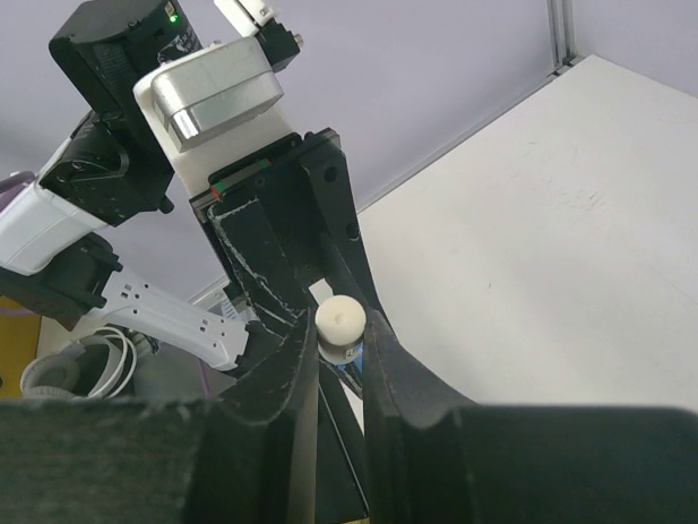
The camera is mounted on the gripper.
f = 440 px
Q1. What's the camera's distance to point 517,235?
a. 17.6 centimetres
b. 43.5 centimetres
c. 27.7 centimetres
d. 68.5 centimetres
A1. d

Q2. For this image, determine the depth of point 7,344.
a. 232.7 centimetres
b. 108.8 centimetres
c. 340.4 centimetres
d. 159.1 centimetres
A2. a

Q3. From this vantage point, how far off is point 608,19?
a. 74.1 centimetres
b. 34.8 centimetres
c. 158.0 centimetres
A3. a

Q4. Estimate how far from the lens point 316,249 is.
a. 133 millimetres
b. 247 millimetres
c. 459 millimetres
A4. b

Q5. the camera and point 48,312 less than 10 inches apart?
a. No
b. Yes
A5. a

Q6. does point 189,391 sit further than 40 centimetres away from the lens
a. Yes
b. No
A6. a

